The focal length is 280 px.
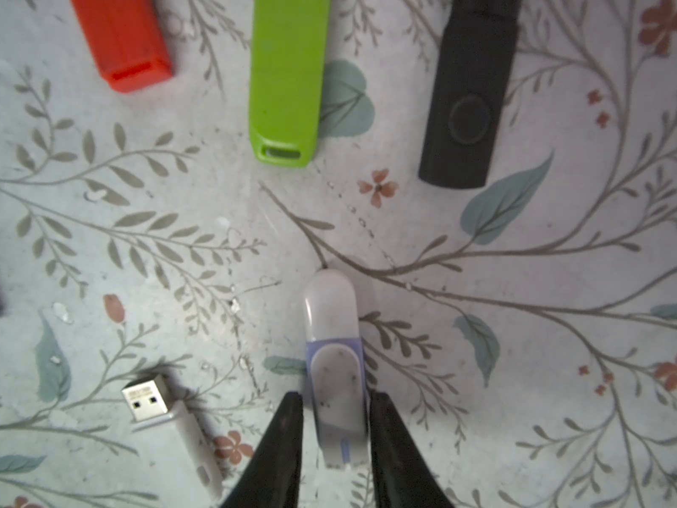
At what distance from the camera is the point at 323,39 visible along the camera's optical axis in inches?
2.74

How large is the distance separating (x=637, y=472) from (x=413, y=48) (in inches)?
6.64

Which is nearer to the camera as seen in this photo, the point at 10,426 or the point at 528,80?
the point at 528,80

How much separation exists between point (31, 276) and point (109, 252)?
0.090ft

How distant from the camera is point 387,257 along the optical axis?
9.2cm

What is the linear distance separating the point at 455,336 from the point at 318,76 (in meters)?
0.087

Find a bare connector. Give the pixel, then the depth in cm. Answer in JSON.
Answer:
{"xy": [147, 400], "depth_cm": 9.5}

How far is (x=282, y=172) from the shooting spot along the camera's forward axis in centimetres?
8.5

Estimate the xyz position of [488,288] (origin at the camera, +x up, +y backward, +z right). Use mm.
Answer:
(-11, -95, 50)

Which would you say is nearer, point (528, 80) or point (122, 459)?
point (528, 80)

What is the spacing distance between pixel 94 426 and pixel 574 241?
17.7 cm

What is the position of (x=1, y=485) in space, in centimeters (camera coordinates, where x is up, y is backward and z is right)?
(-8.3, -10.9, -12.9)

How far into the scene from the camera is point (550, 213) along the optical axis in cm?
9.0

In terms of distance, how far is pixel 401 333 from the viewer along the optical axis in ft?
0.322

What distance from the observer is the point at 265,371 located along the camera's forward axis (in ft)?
0.328

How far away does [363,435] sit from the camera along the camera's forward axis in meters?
0.094

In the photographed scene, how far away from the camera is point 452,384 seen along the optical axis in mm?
103
